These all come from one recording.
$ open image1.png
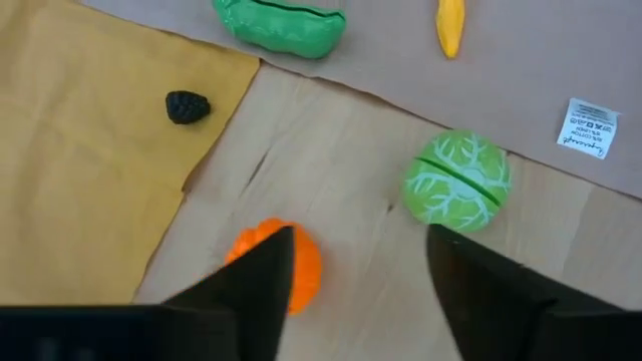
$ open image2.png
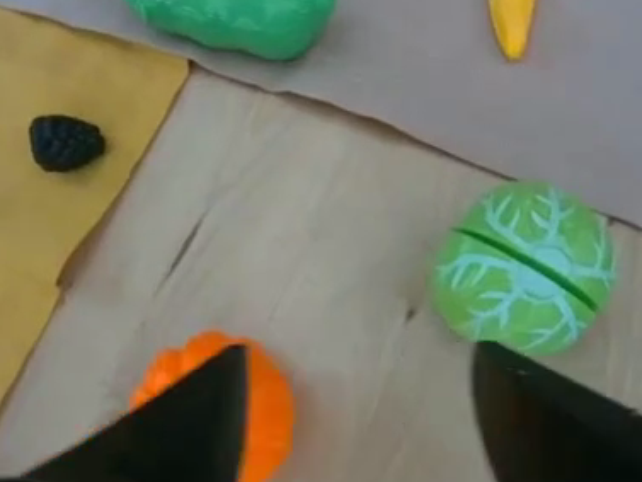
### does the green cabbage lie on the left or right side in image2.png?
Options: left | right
right

